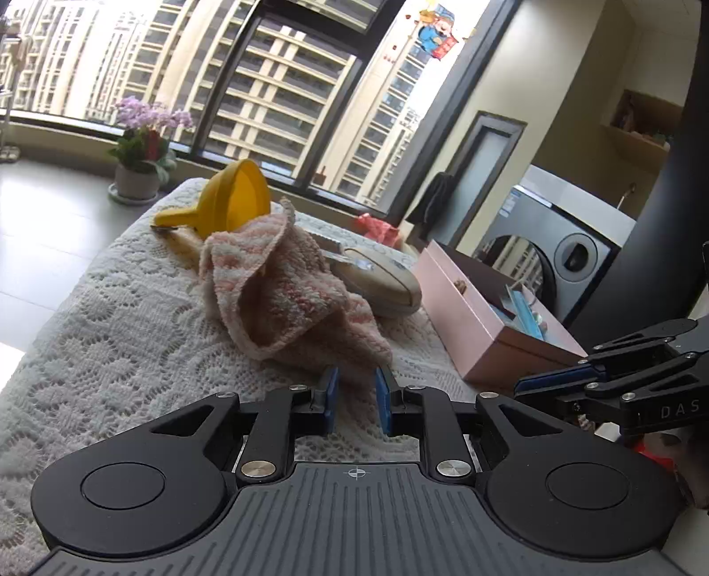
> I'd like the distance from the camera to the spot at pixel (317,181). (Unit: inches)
80.0
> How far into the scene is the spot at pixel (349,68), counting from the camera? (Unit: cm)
163.0
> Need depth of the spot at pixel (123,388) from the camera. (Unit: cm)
14.0
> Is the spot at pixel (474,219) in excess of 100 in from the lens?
No
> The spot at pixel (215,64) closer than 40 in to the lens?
No
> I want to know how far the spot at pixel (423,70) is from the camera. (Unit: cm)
176.7
